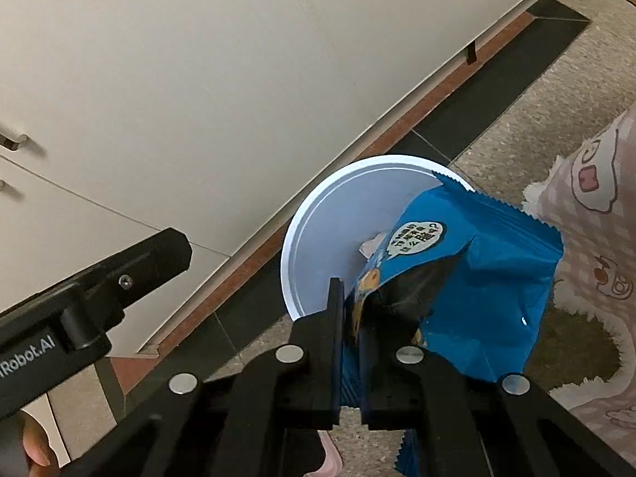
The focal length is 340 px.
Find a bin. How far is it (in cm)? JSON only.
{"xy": [331, 221], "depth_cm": 45.2}
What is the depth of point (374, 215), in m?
0.494
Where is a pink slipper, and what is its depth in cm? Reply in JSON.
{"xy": [328, 462], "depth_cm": 49.6}
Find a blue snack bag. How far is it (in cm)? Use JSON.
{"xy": [469, 282], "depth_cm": 9.2}
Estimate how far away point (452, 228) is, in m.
0.102
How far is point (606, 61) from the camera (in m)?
0.589
